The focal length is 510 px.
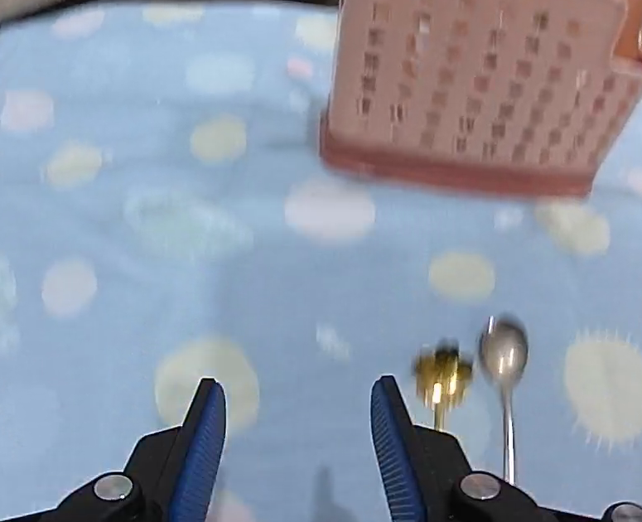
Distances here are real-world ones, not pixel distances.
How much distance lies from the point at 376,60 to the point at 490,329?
144 millimetres

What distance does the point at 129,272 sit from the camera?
241 mm

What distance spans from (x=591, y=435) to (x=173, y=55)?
36.4cm

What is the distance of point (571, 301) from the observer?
258 mm

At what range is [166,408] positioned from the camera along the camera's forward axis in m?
0.205

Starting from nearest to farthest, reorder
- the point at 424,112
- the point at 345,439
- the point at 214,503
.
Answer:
the point at 214,503 → the point at 345,439 → the point at 424,112

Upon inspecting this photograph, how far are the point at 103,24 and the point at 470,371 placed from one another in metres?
0.375

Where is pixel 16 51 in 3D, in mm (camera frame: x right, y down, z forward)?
(-244, -170, 333)

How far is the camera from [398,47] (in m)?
0.232

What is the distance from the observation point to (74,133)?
0.968ft

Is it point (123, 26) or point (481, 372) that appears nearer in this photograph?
point (481, 372)

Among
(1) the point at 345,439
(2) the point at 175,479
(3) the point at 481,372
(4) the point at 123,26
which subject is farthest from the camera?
(4) the point at 123,26

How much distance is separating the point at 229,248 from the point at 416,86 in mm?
128

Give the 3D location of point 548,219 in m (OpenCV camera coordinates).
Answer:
(0.140, -0.025, 0.291)

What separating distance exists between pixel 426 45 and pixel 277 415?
0.185 m

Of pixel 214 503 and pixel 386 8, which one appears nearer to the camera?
pixel 214 503

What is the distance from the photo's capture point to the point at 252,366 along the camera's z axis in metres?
0.221

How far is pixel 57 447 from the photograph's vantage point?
0.186 meters

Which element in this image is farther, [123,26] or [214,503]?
[123,26]

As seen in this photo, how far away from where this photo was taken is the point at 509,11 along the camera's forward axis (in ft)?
0.679

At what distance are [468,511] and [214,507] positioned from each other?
0.459ft

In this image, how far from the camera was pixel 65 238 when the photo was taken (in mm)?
248

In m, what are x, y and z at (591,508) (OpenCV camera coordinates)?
(0.124, 0.112, 0.189)
